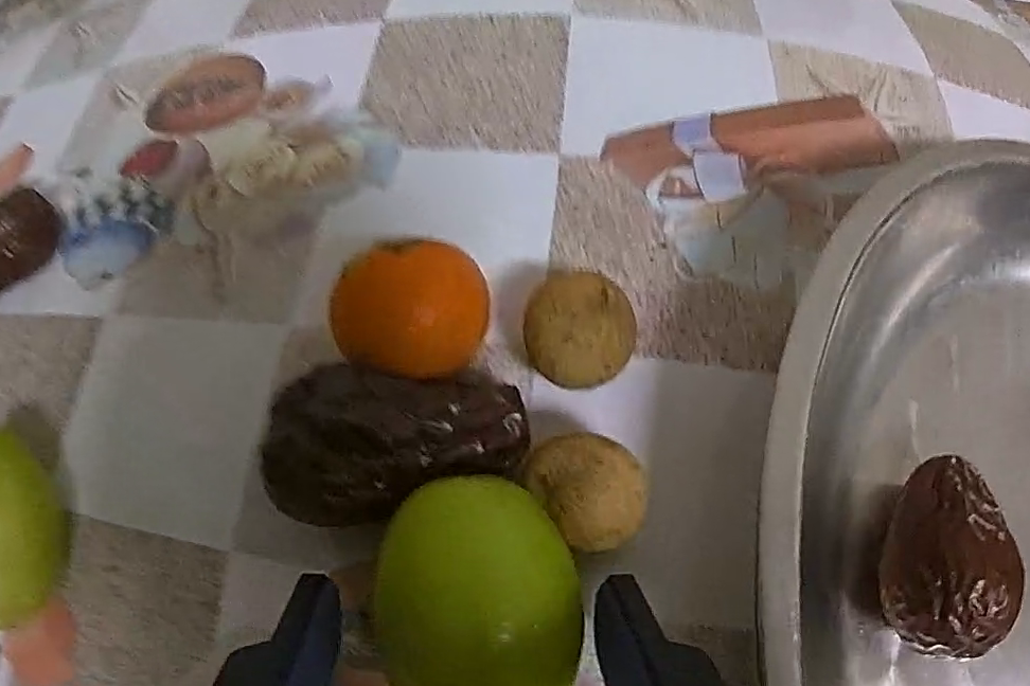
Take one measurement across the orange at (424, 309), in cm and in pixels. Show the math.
Real size ≈ 3.4 cm
Edge pixels: (330, 309), (489, 309)
Size in the image = 489 - 330 = 159 px
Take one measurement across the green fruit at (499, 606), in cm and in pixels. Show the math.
Real size ≈ 3.6 cm
Edge pixels: (374, 619), (580, 599)
Size in the image = √((580 - 374)² + (619 - 599)²) = 207 px
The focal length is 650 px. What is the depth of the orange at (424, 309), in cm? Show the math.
Depth = focal length · real size / size in the image = 650 · 3.4 / 159 = 13.9 cm
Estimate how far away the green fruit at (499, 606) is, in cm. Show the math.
Depth = focal length · real size / size in the image = 650 · 3.6 / 207 = 11.3 cm
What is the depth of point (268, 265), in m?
0.175
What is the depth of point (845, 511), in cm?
12.8
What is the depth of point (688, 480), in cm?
14.0
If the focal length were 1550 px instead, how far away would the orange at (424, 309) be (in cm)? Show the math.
Depth = focal length · real size / size in the image = 1550 · 3.4 / 159 = 33.1 cm
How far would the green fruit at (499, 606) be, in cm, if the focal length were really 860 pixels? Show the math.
Depth = focal length · real size / size in the image = 860 · 3.6 / 207 = 15.0 cm
